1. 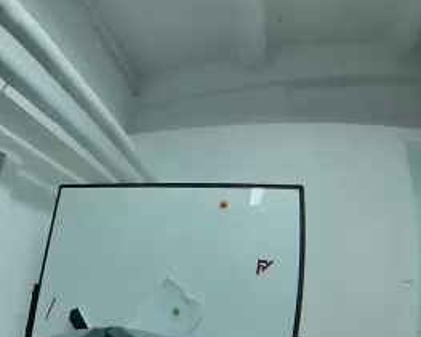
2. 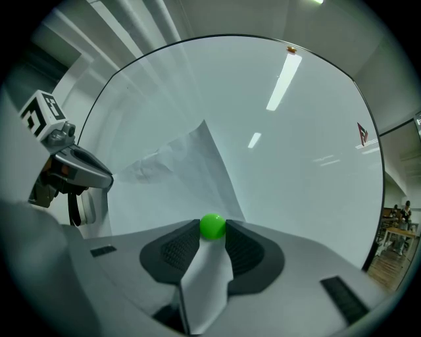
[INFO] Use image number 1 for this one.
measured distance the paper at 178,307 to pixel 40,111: 44 inches
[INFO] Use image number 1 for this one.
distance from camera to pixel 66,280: 36 inches
